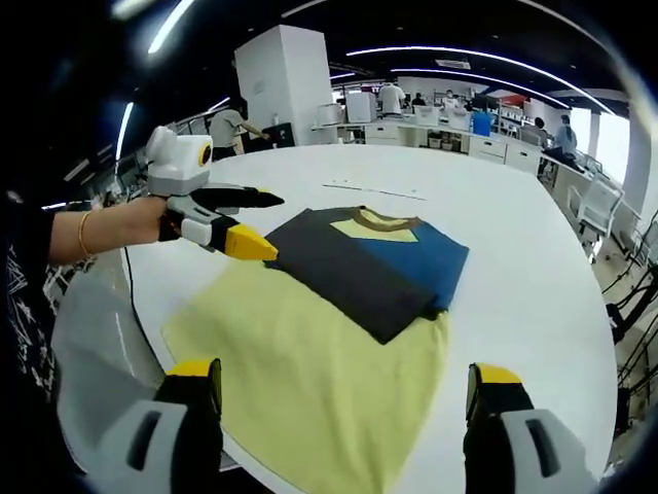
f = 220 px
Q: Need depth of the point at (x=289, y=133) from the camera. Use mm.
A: Its depth is about 2350 mm.
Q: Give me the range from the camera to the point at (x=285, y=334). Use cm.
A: 23.6 cm or so.
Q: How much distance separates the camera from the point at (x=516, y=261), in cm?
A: Around 26.9 cm.
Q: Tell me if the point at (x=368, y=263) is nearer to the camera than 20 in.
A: yes
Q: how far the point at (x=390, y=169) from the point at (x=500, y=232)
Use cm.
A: They're about 41.8 cm apart.
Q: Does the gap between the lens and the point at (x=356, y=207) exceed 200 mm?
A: yes
